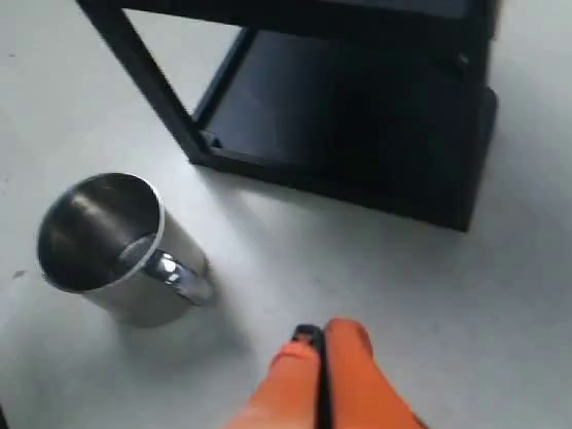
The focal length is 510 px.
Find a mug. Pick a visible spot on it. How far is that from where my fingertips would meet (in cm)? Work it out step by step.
Where the fingertips would meet: pixel (325, 361), depth ≈ 12.0 cm
Mug: pixel (108, 248), depth ≈ 37.9 cm
Forward = object depth − fingertip depth = 37.9 − 12.0 = 25.9 cm
Right of the fingertips ≈ -16.2 cm
Down from the fingertips ≈ -1.6 cm
Straight-line distance = √(forward² + right² + down²) = √(25.9² + (-16.2)² + (-1.6)²) = 30.6 cm
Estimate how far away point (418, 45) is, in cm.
21.9
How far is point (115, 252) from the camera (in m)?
0.39
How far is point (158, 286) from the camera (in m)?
0.32
